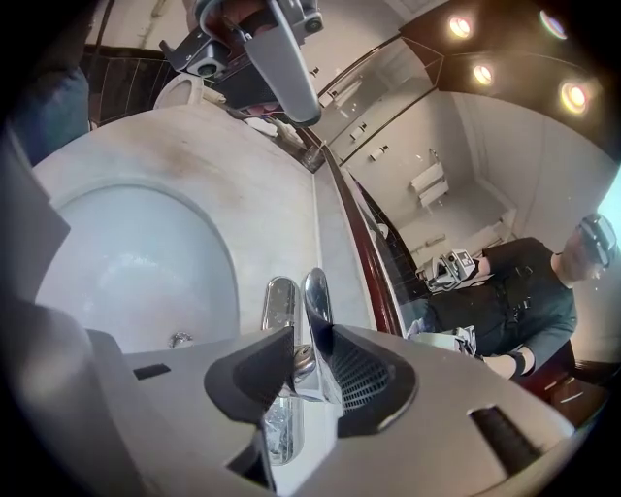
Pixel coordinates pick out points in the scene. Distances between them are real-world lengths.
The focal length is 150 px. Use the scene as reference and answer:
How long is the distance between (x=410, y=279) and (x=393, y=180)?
1104 millimetres

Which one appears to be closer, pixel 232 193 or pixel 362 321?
pixel 362 321

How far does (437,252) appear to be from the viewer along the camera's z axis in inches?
49.66

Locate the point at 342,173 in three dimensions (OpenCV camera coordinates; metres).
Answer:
(0.113, -0.284, 0.496)

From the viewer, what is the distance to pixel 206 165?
0.25m

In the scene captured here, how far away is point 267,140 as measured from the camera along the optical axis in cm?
56.0

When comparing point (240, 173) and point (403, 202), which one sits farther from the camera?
point (403, 202)

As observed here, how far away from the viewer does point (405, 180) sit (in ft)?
3.96

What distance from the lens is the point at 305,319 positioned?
23.2cm

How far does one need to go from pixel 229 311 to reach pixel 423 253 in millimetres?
1797

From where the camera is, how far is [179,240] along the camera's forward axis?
162 millimetres

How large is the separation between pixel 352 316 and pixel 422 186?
5.278 feet

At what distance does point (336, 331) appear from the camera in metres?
0.09

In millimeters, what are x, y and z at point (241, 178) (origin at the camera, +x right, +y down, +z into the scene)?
(-167, -173, 310)

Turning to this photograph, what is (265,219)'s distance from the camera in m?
0.30

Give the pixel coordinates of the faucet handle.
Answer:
[315, 297]

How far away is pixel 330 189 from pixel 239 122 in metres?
0.50

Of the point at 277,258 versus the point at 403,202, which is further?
the point at 403,202
